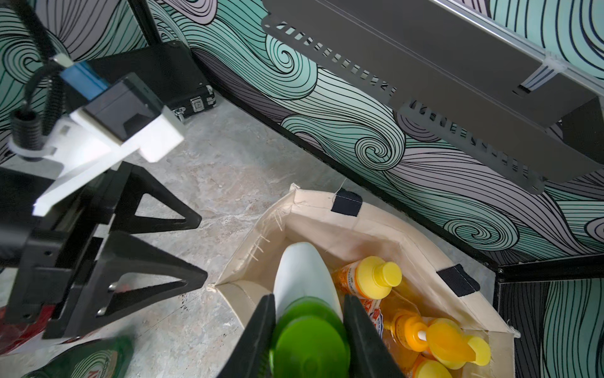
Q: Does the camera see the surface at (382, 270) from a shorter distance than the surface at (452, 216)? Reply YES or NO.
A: YES
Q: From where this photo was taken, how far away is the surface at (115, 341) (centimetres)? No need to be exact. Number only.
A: 34
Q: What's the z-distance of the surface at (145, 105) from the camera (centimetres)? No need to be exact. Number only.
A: 13
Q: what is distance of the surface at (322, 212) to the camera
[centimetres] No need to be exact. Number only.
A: 31
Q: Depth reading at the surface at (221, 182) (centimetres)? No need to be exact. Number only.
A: 52
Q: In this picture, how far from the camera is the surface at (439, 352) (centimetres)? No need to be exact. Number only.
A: 23
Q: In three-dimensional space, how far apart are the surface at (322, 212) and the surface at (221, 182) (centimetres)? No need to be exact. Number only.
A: 32
